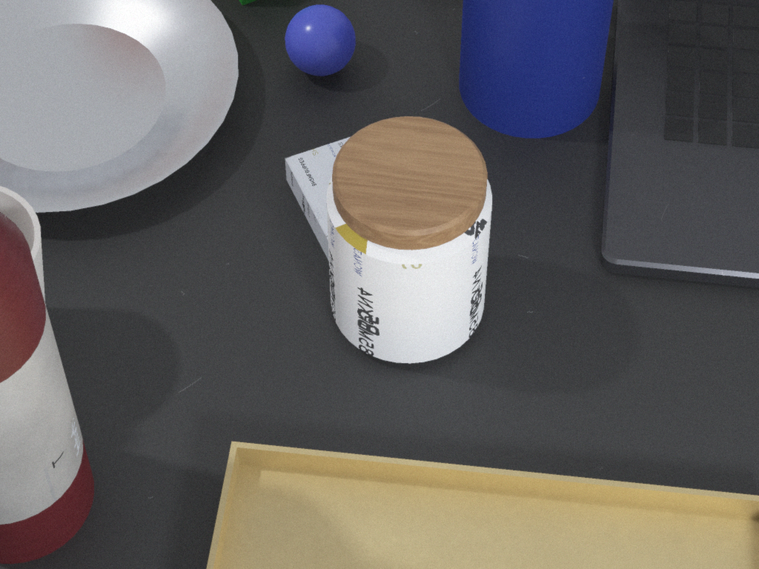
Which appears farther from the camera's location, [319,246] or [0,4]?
[0,4]

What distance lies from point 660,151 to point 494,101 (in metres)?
0.10

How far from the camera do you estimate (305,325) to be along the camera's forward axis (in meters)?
0.91

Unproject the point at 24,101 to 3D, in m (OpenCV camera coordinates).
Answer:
(-0.207, -0.107, 0.999)

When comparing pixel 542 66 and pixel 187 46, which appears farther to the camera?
pixel 187 46

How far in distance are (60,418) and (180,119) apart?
0.866 ft

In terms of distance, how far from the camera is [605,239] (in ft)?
3.05

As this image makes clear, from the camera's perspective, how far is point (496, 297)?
0.92m

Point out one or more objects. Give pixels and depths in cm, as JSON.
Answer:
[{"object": "jar", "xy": [408, 238], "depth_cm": 80.8}]

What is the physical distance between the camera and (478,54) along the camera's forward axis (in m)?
0.95

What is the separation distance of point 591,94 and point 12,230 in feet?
1.31

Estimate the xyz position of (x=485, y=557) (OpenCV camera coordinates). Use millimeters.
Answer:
(51, 132, 826)

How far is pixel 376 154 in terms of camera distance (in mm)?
833

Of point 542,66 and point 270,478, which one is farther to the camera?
point 542,66

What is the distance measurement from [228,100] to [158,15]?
92 millimetres

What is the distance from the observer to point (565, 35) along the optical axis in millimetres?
921

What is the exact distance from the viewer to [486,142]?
0.98 m

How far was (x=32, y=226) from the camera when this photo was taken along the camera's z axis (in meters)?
0.84
